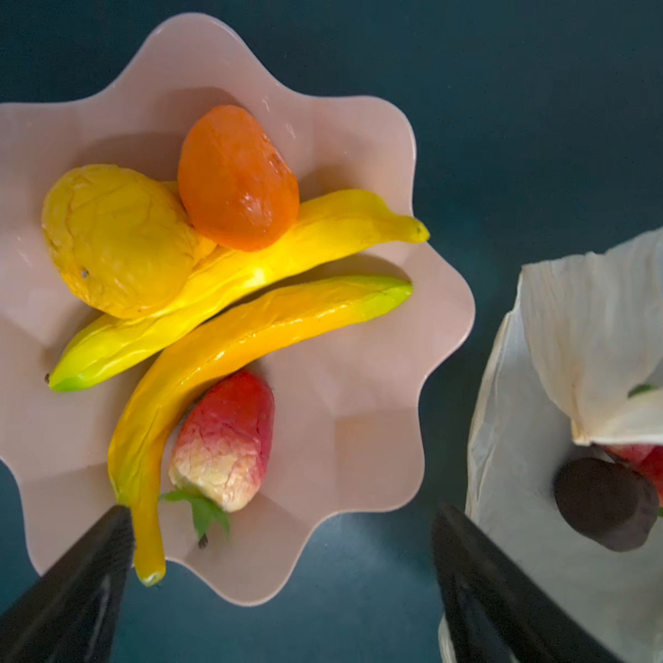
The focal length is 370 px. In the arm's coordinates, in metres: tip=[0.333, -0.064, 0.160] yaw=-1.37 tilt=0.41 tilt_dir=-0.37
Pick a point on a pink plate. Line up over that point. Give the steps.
Pink plate: at (348, 378)
Spot straight below the gripper: (239, 398)
Offset right in the picture: about 0.069 m
Offset up in the picture: about 0.001 m
Picture right, in the arm's axes = (cos(yaw), sin(yaw)) = (cos(-1.37), sin(-1.37)) = (0.199, -0.980)
Picture up, in the arm's axes = (-sin(yaw), cos(yaw)) = (0.980, 0.199)
Move = offset right * picture right + offset up * picture up = 0.069 * (0.199, -0.980) + 0.001 * (0.980, 0.199) = (0.015, -0.067) m
New position = tip + move = (0.333, -0.064) + (0.015, -0.067) = (0.348, -0.131) m
Distance to move = sqrt(0.015^2 + (-0.067)^2) = 0.069 m
Lined up before the move (within 0.02 m)? 0.069 >= 0.02, so no
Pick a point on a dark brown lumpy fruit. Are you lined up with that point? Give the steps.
Dark brown lumpy fruit: at (605, 498)
Spot straight below the gripper: (239, 398)
Offset right in the picture: about 0.269 m
Offset up in the picture: about -0.094 m
Picture right, in the arm's axes = (cos(yaw), sin(yaw)) = (cos(-1.37), sin(-1.37)) = (0.199, -0.980)
Picture up, in the arm's axes = (-sin(yaw), cos(yaw)) = (0.980, 0.199)
Move = offset right * picture right + offset up * picture up = 0.269 * (0.199, -0.980) + (-0.094) * (0.980, 0.199) = (-0.039, -0.282) m
New position = tip + move = (0.333, -0.064) + (-0.039, -0.282) = (0.294, -0.346) m
Distance to move = sqrt((-0.039)^2 + (-0.282)^2) = 0.285 m
Lined up (within 0.02 m)? 0.285 >= 0.02, so no
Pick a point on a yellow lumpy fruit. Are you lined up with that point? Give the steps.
Yellow lumpy fruit: at (127, 247)
Spot straight below the gripper: (239, 398)
Offset right in the picture: about -0.046 m
Offset up in the picture: about 0.073 m
Picture right, in the arm's axes = (cos(yaw), sin(yaw)) = (cos(-1.37), sin(-1.37)) = (0.199, -0.980)
Picture up, in the arm's axes = (-sin(yaw), cos(yaw)) = (0.980, 0.199)
Move = offset right * picture right + offset up * picture up = -0.046 * (0.199, -0.980) + 0.073 * (0.980, 0.199) = (0.062, 0.060) m
New position = tip + move = (0.333, -0.064) + (0.062, 0.060) = (0.395, -0.004) m
Distance to move = sqrt(0.062^2 + 0.060^2) = 0.086 m
Lined up (within 0.02 m)? 0.086 >= 0.02, so no
